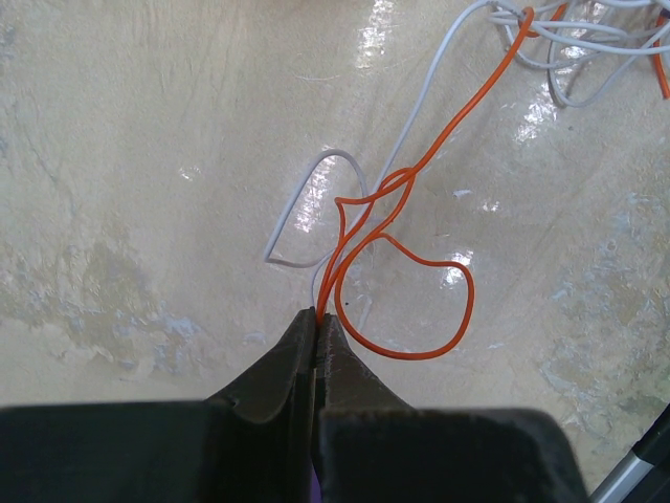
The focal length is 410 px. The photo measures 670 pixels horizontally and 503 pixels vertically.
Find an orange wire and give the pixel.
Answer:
[415,169]

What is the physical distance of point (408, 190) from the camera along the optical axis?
0.193 m

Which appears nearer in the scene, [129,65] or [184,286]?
[129,65]

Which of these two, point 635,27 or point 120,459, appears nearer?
point 120,459

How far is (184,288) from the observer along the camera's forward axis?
9.07 inches

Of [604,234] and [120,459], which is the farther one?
[604,234]

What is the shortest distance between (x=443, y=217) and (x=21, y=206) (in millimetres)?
235

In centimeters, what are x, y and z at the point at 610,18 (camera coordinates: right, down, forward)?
(10.6, -9.3, 16.0)

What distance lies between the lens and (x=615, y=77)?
0.159 meters

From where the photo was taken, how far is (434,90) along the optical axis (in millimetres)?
178

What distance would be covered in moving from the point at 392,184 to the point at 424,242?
3.2 centimetres

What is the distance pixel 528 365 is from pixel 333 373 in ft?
0.526

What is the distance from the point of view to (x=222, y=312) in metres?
0.232

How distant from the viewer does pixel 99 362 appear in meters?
0.258

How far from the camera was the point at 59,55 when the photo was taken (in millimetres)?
200

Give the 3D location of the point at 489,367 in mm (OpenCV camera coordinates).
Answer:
(78, 59, 215)

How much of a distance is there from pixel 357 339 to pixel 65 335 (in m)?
0.187

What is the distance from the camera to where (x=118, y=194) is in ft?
0.717
